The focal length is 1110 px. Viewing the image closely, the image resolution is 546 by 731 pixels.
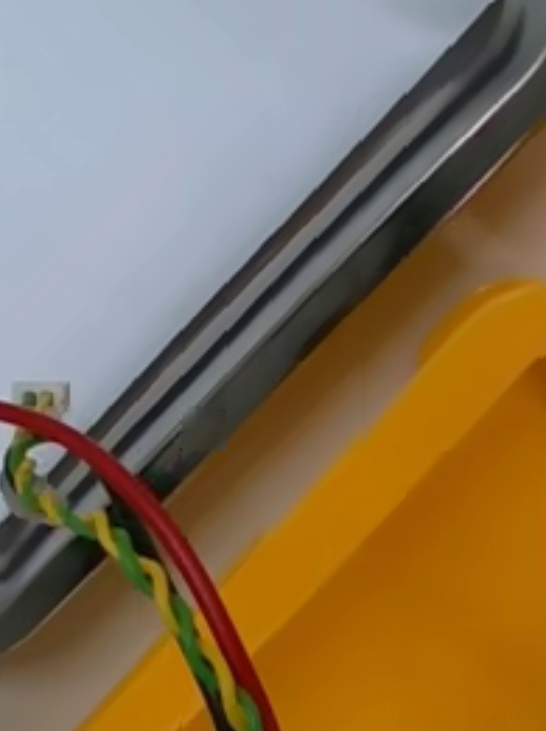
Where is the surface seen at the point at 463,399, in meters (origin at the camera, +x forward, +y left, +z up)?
(0.226, -0.039, -0.007)

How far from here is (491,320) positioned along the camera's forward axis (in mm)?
222

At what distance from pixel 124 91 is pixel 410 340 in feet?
0.317

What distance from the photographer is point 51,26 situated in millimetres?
280

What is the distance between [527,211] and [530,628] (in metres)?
0.115

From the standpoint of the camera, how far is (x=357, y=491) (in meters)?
0.232

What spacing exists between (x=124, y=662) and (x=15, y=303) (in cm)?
10.9

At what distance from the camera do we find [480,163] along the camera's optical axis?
9.88 inches

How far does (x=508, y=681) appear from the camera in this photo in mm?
309

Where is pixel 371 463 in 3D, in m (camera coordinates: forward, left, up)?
(0.231, -0.021, -0.021)

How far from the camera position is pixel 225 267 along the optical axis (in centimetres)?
28.8

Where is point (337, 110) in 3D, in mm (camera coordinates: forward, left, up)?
(279, -16, 63)

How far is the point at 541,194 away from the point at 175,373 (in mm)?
105

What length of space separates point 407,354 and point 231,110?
0.077 metres

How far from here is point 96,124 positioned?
28.4cm

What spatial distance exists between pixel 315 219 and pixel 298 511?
0.080 m

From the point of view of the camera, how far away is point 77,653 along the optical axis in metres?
0.320

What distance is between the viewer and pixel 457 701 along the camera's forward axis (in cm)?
31.1
